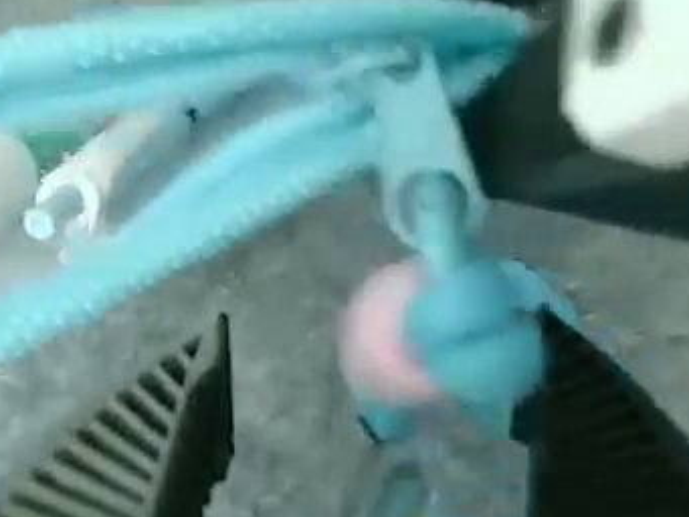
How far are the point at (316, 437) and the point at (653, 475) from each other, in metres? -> ~0.13 metres.
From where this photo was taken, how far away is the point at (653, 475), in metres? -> ~0.09 metres.
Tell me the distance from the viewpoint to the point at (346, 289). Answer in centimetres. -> ~22 centimetres.
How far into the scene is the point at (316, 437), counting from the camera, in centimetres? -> ~21 centimetres.
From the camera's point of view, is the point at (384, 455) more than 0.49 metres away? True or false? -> False.
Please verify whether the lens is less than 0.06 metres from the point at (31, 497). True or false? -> False.
